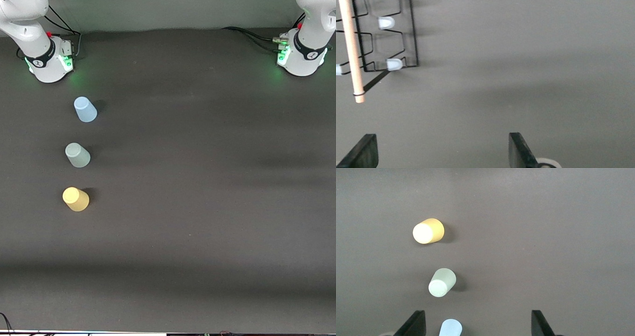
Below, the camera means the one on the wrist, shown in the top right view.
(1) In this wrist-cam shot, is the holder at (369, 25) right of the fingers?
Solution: no
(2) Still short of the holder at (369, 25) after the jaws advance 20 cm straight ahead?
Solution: yes
